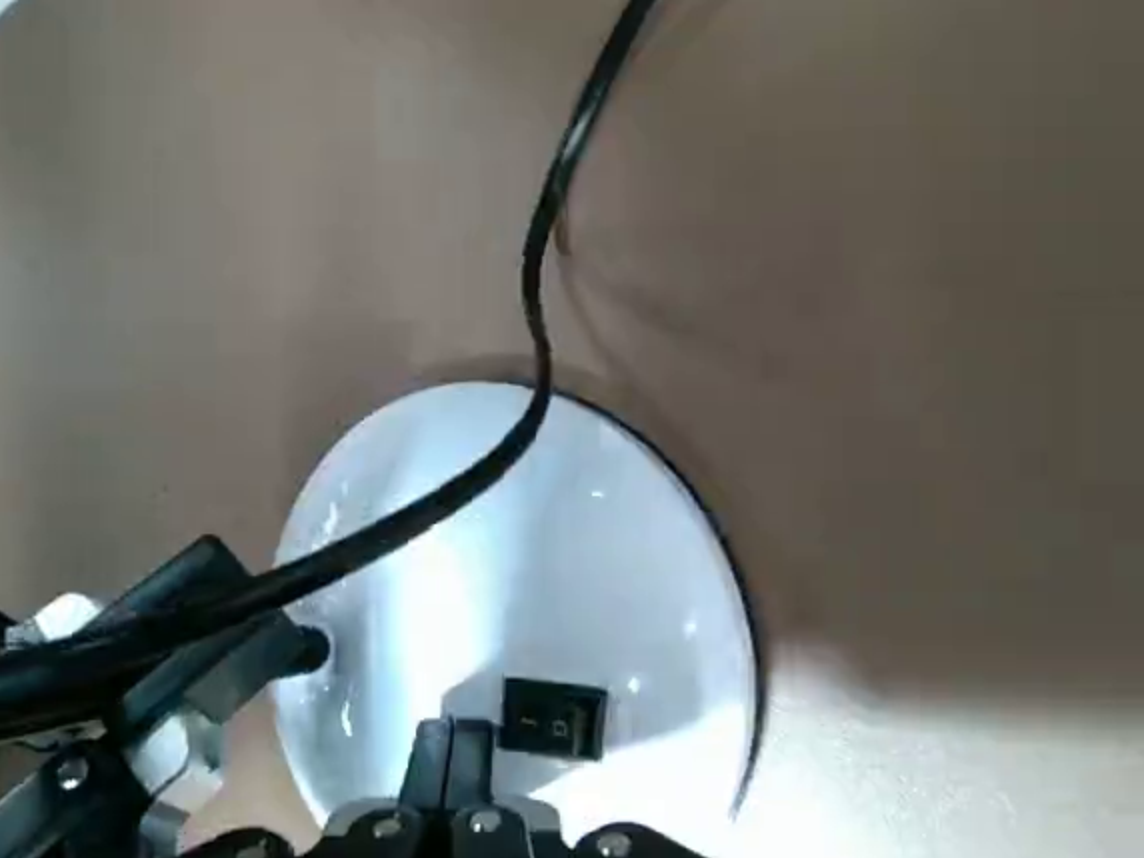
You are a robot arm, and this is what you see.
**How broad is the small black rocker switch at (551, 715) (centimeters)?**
2.5 cm.

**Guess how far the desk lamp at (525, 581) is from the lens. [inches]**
7.2 in.

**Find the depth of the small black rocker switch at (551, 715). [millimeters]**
178 mm.

